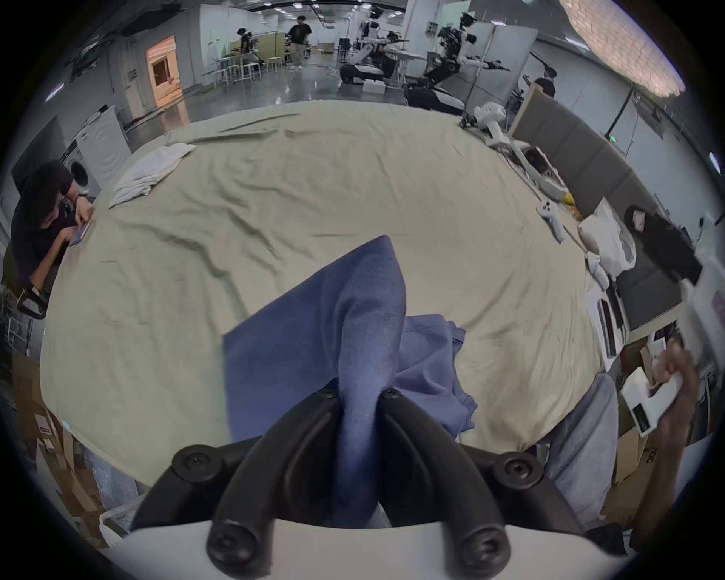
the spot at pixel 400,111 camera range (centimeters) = 63
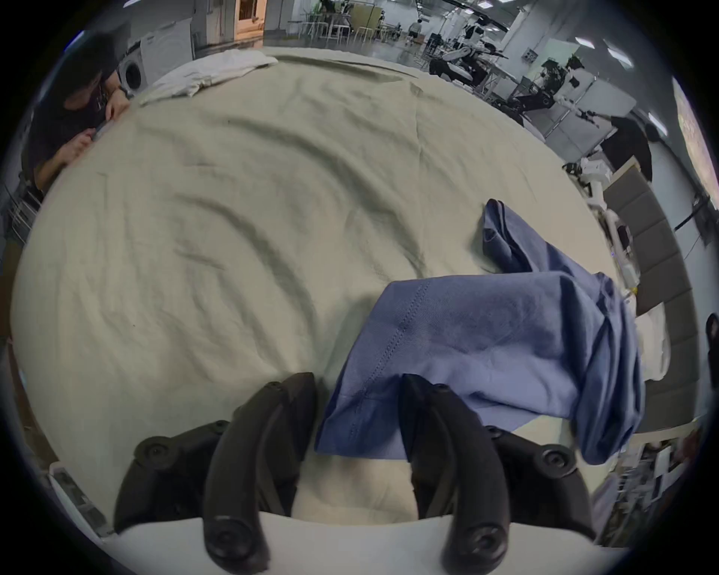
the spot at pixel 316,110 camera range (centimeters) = 18
